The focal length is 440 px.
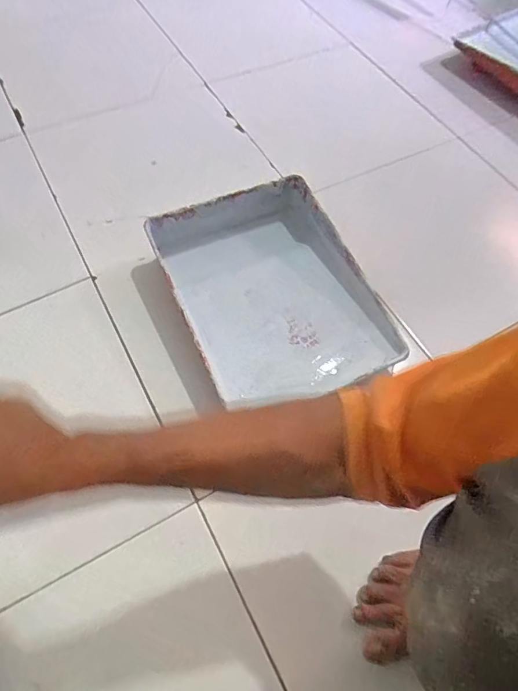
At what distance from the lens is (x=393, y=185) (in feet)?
3.641

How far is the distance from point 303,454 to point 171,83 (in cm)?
96.7

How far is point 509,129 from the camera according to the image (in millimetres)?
984

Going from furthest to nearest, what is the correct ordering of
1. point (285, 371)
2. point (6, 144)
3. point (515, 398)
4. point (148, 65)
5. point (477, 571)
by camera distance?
point (148, 65)
point (6, 144)
point (285, 371)
point (515, 398)
point (477, 571)

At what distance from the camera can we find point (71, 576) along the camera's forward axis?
52.3cm

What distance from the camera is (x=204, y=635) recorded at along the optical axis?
509 millimetres

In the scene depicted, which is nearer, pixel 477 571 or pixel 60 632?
pixel 477 571

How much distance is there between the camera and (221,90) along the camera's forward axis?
164.5 cm

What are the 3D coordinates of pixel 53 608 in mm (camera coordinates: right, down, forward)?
(-236, 301, 509)

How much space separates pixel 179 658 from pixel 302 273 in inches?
21.27

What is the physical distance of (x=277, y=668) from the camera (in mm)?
491

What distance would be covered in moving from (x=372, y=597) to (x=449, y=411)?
1.106 feet

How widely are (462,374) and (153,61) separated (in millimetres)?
1143

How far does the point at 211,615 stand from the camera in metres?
0.515

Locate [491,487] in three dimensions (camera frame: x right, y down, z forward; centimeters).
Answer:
(10.7, 6.5, 20.4)

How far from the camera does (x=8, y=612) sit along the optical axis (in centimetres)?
50.5

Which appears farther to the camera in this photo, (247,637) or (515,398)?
(247,637)

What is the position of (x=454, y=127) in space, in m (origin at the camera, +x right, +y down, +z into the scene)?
(0.421, -0.469, 0.958)

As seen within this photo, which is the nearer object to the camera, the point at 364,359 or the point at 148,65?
the point at 364,359

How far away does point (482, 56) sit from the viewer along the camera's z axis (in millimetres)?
1006

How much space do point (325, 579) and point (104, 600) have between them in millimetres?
260

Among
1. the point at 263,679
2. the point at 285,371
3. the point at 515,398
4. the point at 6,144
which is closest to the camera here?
the point at 515,398

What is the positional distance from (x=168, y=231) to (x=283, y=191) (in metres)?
0.201
